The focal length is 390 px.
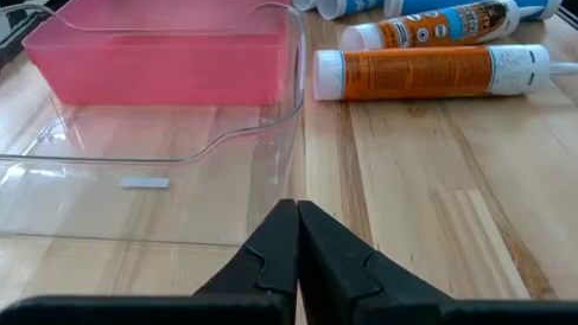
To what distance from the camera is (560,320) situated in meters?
0.037

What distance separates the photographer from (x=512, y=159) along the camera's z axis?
1.042 ft

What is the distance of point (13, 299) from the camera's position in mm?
229

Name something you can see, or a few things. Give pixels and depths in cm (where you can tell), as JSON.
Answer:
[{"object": "clear bin", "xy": [99, 163]}, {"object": "pink bin", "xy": [171, 50], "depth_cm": 34.7}]

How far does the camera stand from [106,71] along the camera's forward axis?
1.186ft

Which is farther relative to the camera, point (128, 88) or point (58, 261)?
point (128, 88)

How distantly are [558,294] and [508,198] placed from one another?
0.074 m

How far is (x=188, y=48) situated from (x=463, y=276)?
28.5 centimetres

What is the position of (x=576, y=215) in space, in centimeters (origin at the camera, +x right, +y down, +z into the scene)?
(20.1, 3.7, 27.9)

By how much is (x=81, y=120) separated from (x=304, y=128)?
21.1 centimetres

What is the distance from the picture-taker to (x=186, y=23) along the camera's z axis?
0.508 metres

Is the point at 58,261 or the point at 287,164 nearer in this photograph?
the point at 58,261

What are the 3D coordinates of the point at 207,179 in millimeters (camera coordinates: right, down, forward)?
(-65, 14, 302)

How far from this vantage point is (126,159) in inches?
11.97

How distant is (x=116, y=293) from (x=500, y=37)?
49.5cm

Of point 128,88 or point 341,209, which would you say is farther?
point 128,88

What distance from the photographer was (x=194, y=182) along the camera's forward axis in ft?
0.984

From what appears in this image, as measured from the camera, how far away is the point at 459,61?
35.9 centimetres
